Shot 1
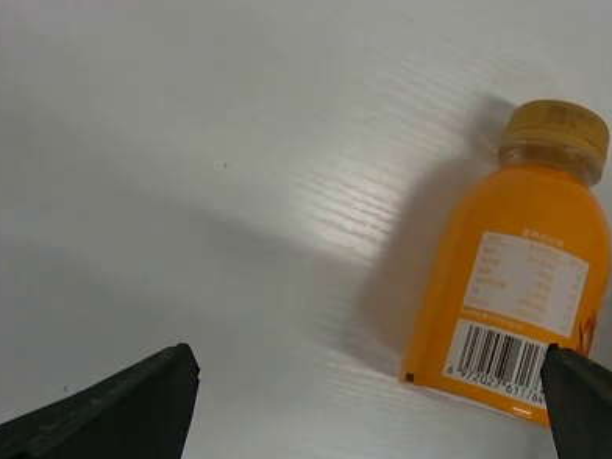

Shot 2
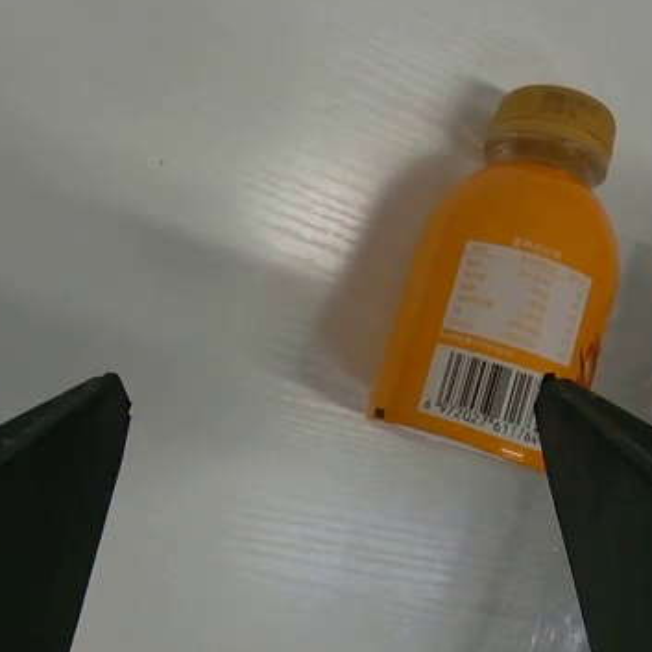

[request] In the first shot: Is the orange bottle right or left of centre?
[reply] right
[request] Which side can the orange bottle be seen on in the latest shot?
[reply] right
